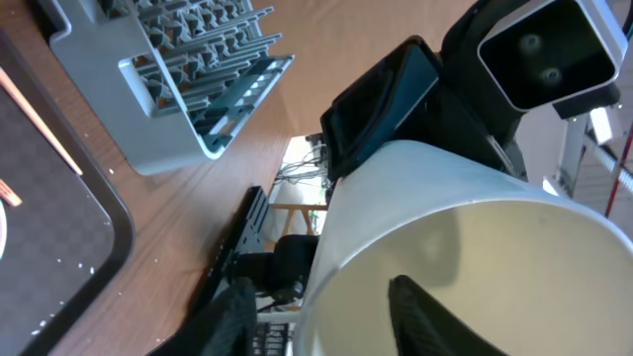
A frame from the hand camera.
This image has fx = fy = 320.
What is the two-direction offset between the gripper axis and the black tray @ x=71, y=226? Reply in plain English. Move the gripper 9.2 in to the left and 4.0 in down.
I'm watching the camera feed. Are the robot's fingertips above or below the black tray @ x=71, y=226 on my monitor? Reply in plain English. The robot's fingertips appear below the black tray @ x=71, y=226 in the shot.
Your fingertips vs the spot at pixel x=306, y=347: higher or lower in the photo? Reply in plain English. The fingertips are higher in the photo.
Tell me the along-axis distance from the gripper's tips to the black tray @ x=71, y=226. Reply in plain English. The black tray @ x=71, y=226 is 7.1 in ahead.
